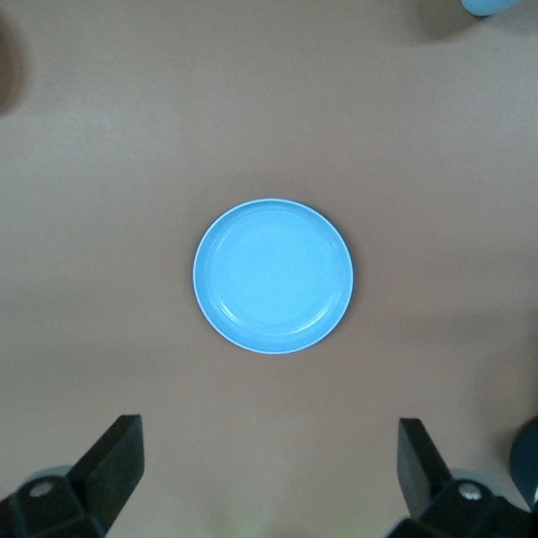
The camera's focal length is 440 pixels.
How far must you still advance to be level with the blue plate at (272, 277)? Round it.
Answer: 40cm
The blue plate at (272, 277) — left of the gripper or not? True or false?
Answer: true
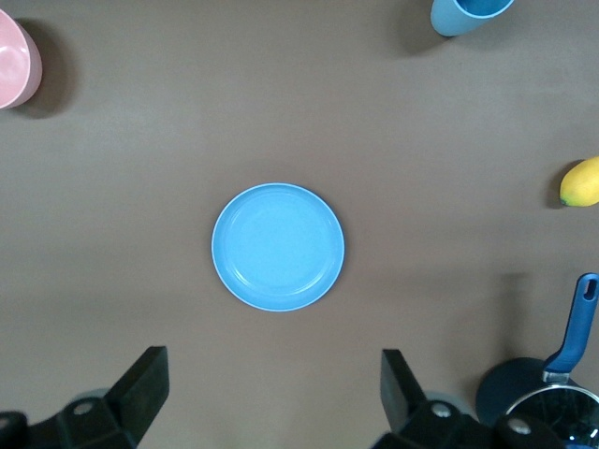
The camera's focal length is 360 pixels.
How far must you still advance to be level with the blue plate at (278, 247)? Round it.
Answer: 40cm
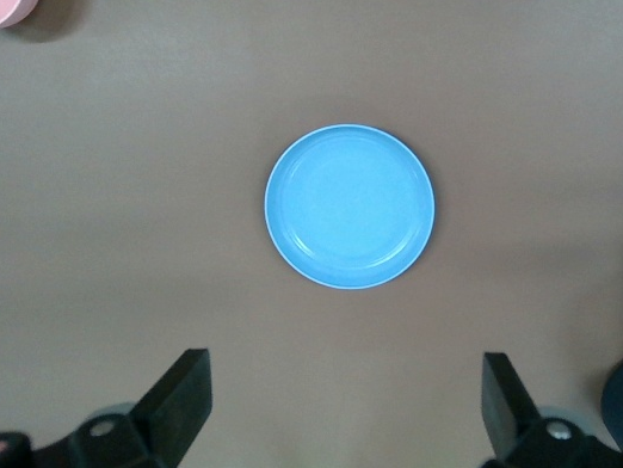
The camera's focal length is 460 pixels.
How far must you still advance to be level with the sky-blue plate at (351, 207)? Round it.
Answer: 40cm
